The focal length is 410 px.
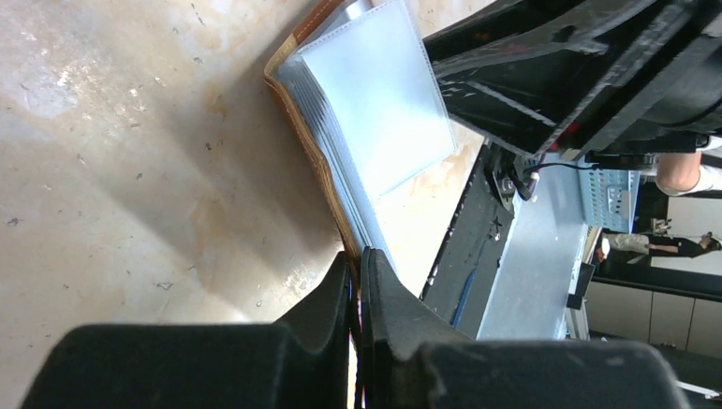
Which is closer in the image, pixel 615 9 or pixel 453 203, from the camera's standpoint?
pixel 615 9

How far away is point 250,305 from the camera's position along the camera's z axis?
0.583 ft

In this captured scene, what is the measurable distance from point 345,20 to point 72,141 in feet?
0.48

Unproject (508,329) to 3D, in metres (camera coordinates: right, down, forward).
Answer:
(0.176, 0.149, 0.477)

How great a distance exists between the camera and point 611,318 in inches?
162.57

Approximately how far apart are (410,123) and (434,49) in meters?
0.05

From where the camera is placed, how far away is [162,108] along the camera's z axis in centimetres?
14.1

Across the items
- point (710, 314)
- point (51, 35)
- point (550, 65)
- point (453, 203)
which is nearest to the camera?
point (51, 35)

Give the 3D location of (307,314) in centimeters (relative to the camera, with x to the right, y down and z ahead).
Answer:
(-1.2, 2.4, 8.7)

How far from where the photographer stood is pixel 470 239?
0.37m

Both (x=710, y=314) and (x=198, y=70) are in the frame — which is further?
(x=710, y=314)

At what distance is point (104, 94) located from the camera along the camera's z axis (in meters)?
0.13

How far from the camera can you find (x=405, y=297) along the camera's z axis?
101 mm

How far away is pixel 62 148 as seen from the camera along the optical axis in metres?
0.12

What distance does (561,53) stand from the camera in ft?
0.58

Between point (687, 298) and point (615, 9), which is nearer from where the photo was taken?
point (615, 9)

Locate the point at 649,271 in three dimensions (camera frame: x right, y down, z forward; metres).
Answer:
(2.904, 0.680, 4.016)

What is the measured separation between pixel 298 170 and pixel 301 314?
0.381 feet

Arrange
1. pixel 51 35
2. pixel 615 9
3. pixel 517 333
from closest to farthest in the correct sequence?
pixel 51 35, pixel 615 9, pixel 517 333

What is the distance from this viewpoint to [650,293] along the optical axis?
391.7cm

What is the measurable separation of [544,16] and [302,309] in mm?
182

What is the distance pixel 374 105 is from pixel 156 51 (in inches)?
3.68

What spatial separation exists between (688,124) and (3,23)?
265 millimetres
